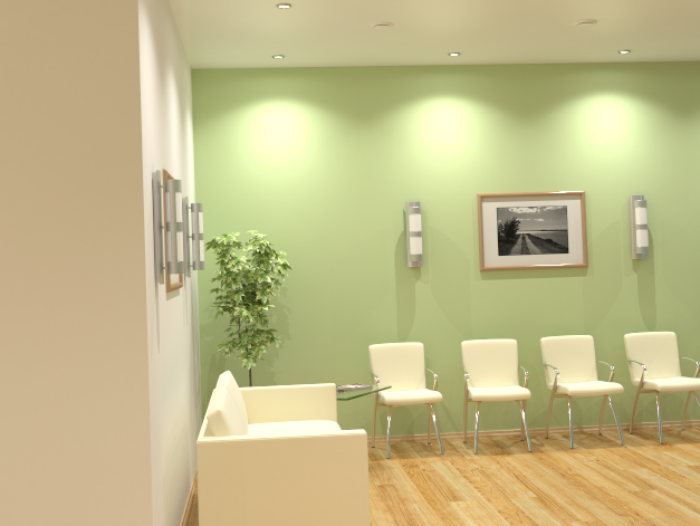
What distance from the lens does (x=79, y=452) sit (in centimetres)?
457

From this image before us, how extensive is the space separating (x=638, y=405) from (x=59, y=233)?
20.2 ft

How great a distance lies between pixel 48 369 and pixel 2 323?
29cm

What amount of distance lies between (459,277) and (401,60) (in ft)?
6.54

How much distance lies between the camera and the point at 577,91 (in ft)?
29.5

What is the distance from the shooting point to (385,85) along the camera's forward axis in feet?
29.0

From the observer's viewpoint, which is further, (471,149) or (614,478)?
(471,149)

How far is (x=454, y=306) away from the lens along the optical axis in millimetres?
8895

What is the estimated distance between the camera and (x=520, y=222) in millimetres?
8946

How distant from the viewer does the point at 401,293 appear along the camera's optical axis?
29.0ft

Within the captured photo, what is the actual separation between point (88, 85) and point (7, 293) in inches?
40.4

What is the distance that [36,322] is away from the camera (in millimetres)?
4548

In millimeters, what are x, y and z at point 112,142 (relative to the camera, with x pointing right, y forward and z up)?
(-1104, 4578, 560)

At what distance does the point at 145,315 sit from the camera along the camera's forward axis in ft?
15.1

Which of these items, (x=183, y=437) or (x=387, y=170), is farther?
(x=387, y=170)

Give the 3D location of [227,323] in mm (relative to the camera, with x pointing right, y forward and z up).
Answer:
(-1076, 8699, -526)

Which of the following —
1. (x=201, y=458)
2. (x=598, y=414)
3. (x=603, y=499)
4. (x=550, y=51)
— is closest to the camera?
(x=201, y=458)

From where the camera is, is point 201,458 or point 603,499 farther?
point 603,499

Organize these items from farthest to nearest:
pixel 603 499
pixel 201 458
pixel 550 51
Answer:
pixel 550 51 > pixel 603 499 > pixel 201 458

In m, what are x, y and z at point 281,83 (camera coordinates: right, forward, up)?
(-0.60, 8.74, 1.60)

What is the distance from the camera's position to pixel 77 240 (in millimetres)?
4563

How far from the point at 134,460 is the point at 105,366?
45 cm

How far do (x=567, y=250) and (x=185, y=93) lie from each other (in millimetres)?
3692
